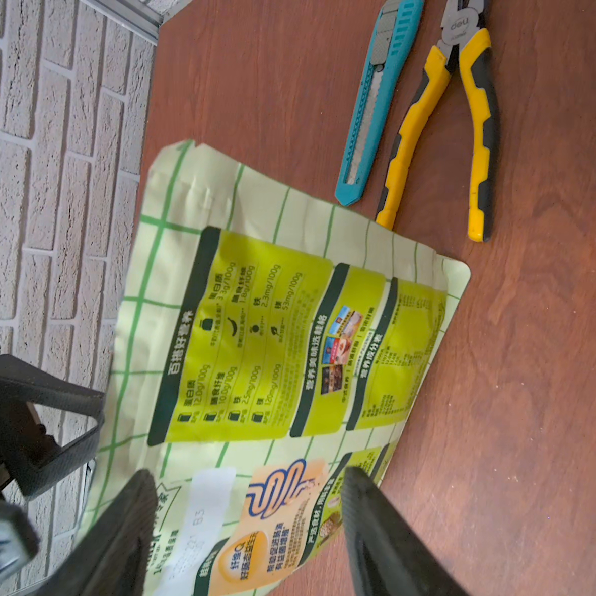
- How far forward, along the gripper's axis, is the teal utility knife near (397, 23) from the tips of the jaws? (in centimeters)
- 25.7 cm
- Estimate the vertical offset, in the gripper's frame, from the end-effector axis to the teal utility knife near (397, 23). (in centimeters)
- Up: 14.7 cm
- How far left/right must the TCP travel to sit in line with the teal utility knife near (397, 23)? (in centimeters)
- Right: 11.0 cm
